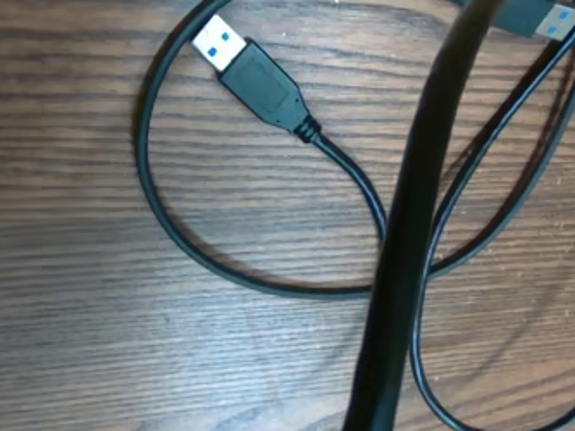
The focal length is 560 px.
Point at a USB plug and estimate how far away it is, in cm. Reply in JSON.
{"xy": [253, 76], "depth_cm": 17.4}
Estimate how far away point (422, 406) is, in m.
0.267
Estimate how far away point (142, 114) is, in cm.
17.2
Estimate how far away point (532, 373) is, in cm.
27.5
